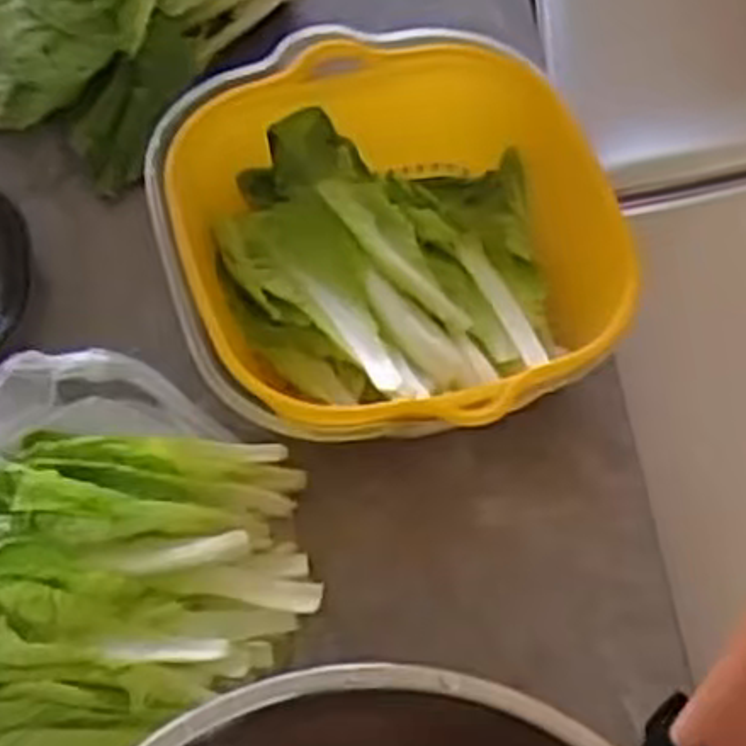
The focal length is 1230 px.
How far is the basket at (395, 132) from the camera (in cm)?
66.4
